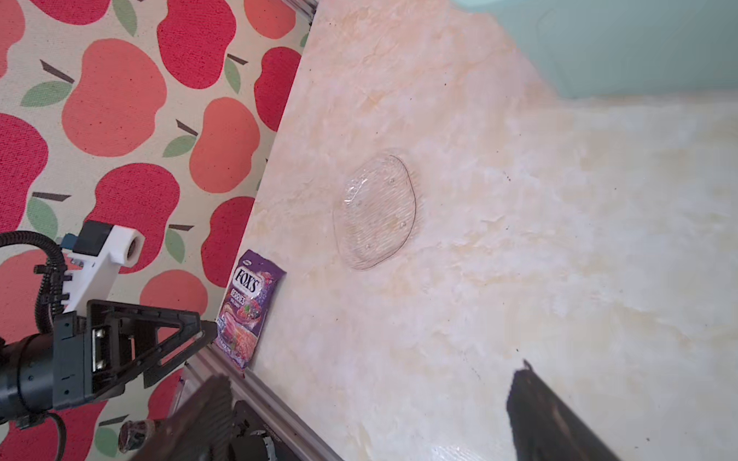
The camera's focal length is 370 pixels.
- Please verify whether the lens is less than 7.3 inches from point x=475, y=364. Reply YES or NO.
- NO
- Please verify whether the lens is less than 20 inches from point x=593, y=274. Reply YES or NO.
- YES
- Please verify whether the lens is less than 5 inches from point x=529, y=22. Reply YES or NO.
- NO
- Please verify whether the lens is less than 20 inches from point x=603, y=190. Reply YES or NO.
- YES
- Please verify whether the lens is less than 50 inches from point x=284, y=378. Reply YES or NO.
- YES
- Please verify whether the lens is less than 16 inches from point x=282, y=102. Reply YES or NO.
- NO
